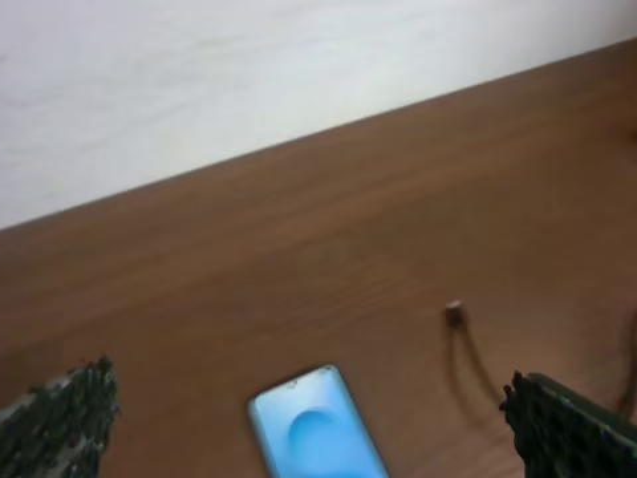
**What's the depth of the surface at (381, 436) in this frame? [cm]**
33.6 cm

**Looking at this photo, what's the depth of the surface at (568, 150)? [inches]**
21.3 in

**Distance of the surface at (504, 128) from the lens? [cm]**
56.6 cm

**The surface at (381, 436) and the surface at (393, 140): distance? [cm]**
35.5 cm

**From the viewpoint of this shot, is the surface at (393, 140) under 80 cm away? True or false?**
true

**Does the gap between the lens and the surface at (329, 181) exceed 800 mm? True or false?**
false

